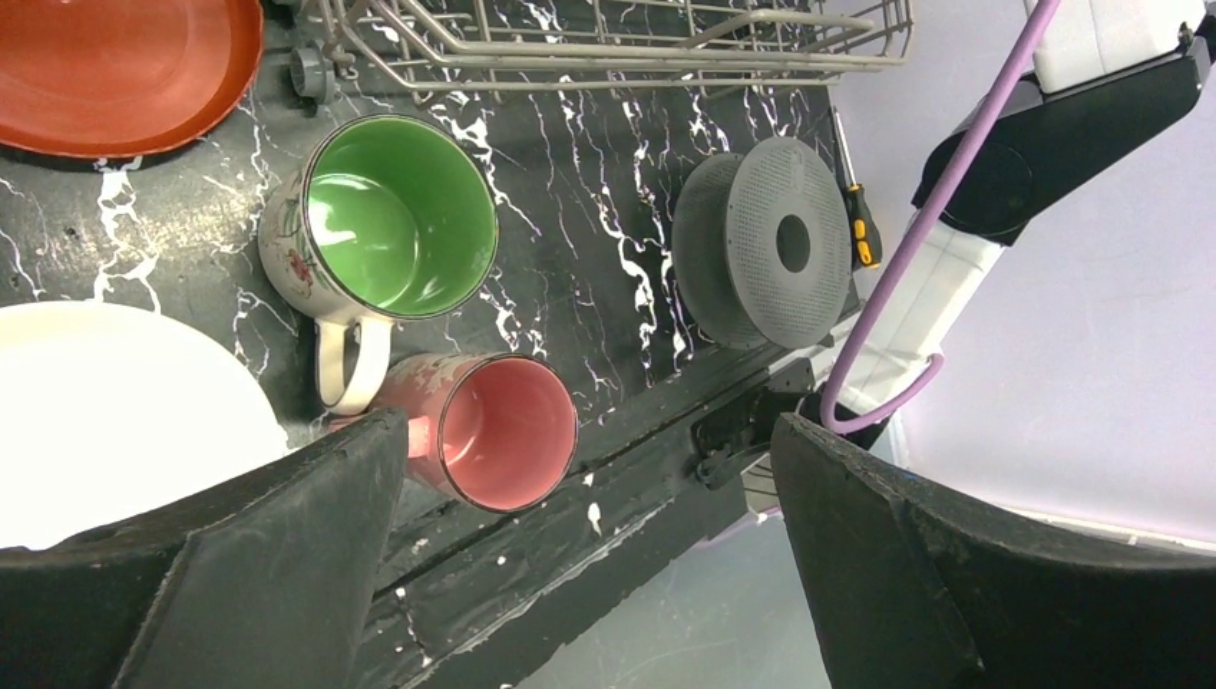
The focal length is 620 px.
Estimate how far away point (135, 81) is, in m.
0.33
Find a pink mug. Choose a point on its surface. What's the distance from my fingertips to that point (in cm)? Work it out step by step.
Where the fingertips would meet: pixel (587, 424), depth ≈ 14.9 cm
Pink mug: pixel (502, 431), depth ≈ 40.6 cm
Forward = object depth - fingertip depth = 40.6 - 14.9 = 25.7 cm
Right of the fingertips ≈ -5.9 cm
Down from the fingertips ≈ 3.5 cm
Total distance = sqrt(forward^2 + right^2 + down^2) = sqrt(25.7^2 + (-5.9)^2 + 3.5^2) = 26.6 cm
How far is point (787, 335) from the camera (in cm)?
57.4
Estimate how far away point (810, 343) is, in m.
0.60
